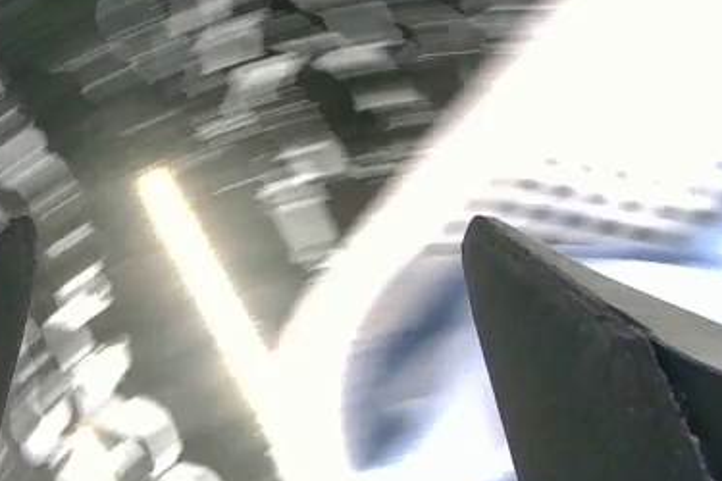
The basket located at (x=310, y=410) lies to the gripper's right.
